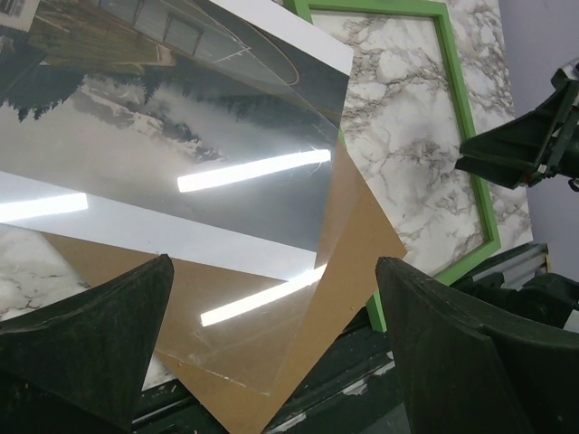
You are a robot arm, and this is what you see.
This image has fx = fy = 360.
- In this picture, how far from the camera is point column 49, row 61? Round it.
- around 0.28m
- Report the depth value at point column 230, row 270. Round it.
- around 0.36m
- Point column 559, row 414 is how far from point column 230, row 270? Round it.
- around 0.32m
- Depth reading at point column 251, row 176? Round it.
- around 0.38m
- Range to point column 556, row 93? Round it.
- around 0.37m
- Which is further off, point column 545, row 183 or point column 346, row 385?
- point column 545, row 183
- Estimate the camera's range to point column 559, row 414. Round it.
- around 0.06m
